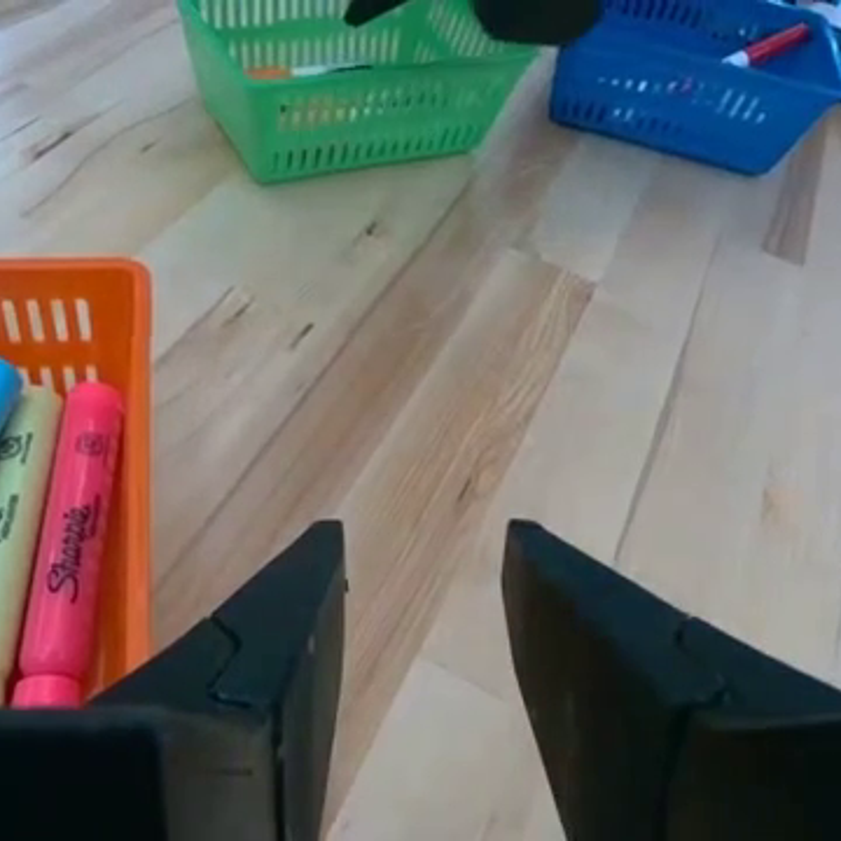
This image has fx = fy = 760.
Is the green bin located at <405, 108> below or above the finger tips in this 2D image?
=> Above
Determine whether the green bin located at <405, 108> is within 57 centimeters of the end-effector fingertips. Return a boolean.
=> True
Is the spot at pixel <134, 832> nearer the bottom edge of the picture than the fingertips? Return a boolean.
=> True
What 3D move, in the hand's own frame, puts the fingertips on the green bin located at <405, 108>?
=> 1.0 centimeters to the right; 7.5 centimeters up; 28.4 centimeters forward
